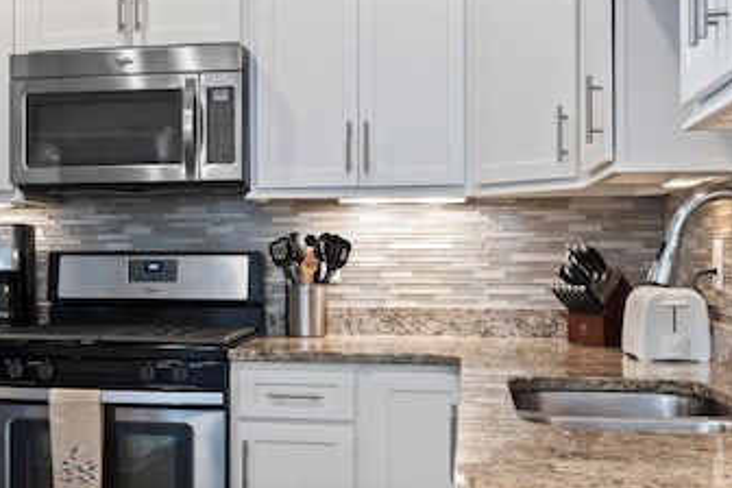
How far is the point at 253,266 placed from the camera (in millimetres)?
3280

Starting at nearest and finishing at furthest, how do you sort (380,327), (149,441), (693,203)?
(693,203) → (149,441) → (380,327)

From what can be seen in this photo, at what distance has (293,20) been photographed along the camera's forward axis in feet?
10.0

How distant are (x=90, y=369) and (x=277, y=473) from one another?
2.13 ft

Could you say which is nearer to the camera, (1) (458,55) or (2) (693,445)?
(2) (693,445)

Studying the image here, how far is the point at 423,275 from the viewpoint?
131 inches

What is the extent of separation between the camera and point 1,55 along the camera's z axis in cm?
311

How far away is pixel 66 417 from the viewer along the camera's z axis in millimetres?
2684

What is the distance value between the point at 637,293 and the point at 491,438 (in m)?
1.22

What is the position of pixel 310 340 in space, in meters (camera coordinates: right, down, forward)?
(-0.19, 0.32, 3.07)

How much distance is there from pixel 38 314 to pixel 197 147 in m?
0.99

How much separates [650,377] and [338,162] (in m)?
1.28

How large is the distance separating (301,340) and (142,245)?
751mm

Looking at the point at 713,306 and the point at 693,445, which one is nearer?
the point at 693,445

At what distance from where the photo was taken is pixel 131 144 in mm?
2983

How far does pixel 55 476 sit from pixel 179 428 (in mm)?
400

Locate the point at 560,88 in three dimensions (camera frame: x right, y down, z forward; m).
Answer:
(0.55, -0.45, 2.79)

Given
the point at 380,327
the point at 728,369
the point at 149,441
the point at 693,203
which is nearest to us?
the point at 693,203

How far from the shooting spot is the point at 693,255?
2.82 metres

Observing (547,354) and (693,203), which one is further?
(547,354)

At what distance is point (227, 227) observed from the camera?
3.35 meters

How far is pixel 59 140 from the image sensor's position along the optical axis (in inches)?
118

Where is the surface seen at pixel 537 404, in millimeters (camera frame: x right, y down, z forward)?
(391, 373, 2230)
